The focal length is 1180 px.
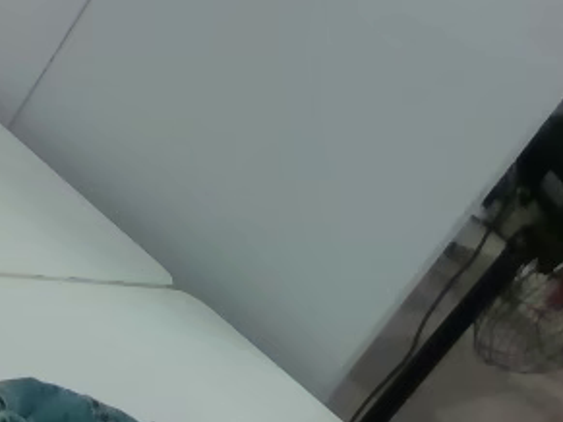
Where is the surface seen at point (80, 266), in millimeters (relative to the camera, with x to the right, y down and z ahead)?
(-140, 38, 812)

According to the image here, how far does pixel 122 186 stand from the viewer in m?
1.003

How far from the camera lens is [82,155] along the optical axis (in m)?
1.020

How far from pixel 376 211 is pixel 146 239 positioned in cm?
19.7

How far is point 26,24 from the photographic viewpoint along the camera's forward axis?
104.8 cm

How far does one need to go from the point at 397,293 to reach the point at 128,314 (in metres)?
0.233

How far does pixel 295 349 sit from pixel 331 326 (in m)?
0.035

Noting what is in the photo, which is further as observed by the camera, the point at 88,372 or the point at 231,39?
the point at 231,39

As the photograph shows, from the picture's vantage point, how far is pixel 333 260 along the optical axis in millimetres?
939

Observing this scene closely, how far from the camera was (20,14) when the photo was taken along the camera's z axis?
3.448ft

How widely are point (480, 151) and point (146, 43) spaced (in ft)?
0.971

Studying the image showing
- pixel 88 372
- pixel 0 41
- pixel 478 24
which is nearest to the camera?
pixel 88 372

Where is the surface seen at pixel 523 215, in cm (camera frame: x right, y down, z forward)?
(35.0, 0.9, 178.8)

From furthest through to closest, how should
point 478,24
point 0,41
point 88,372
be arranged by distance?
point 0,41, point 478,24, point 88,372

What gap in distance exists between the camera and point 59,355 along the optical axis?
25.60 inches

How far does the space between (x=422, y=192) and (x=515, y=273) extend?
0.924 m

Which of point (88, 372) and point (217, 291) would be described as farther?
point (217, 291)

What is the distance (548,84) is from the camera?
903 mm

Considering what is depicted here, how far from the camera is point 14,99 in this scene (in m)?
1.049

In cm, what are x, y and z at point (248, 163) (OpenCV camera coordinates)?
(-2.7, -3.9, 96.6)

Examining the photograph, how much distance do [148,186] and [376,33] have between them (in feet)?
0.737

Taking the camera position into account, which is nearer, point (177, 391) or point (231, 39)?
point (177, 391)

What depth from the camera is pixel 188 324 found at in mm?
858
